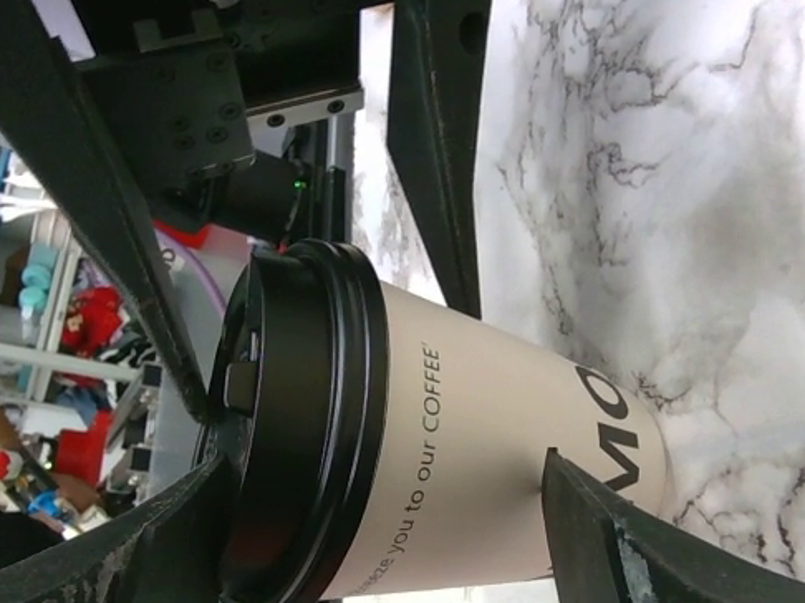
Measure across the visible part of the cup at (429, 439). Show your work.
Physical size ≈ 7.1 cm
Edge pixels: (405, 292), (454, 585)
Size in pixels = √((454 - 405)² + (585 - 292)²) = 297 px
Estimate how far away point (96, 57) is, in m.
0.163
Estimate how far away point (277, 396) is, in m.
0.126
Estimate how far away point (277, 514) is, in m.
0.129
